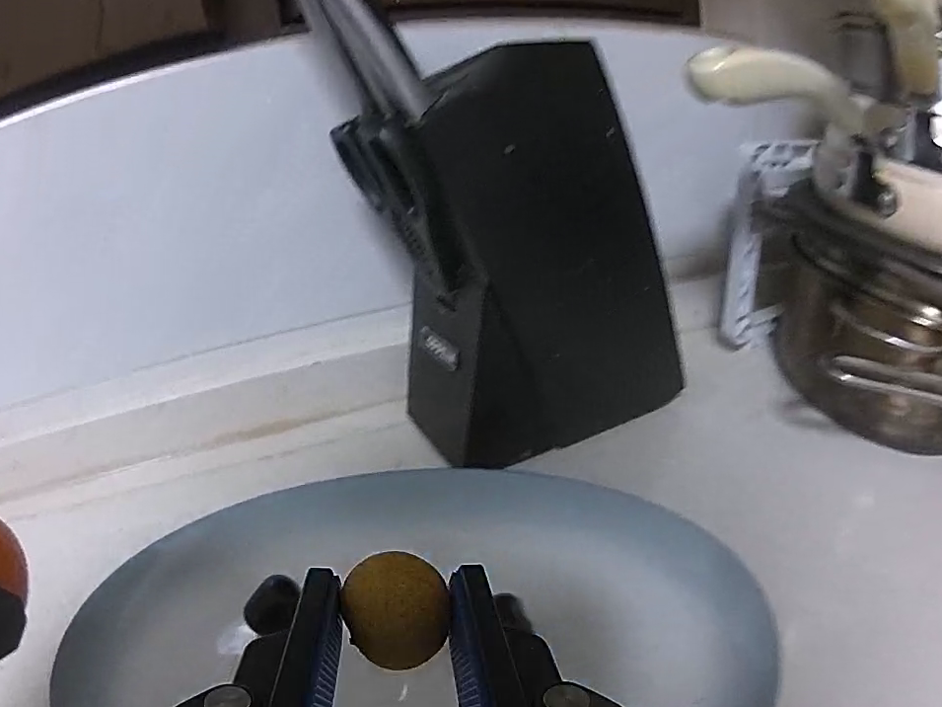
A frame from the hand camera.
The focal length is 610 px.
Q: After rotating the image 180 degrees, does the small yellow-brown round fruit @ column 392, row 598 appear to the left of the black knife block @ column 540, row 304?
A: No
Q: With y pointing up, when moving the mouse from the small yellow-brown round fruit @ column 392, row 598 to the black knife block @ column 540, row 304, is the vertical offset positive or negative?
A: Positive
Q: From this camera angle, which side of the black knife block @ column 540, row 304 should you avoid searching to find the small yellow-brown round fruit @ column 392, row 598: left or right?
A: Right
Q: A shout from the camera bounces off each object. Which of the small yellow-brown round fruit @ column 392, row 598 or the black knife block @ column 540, row 304 sends its echo back slower?
A: The black knife block
Q: Someone directly behind the camera, looking where it looks, wants to face the plate @ column 649, row 611. Should they turn left or right?
A: Right
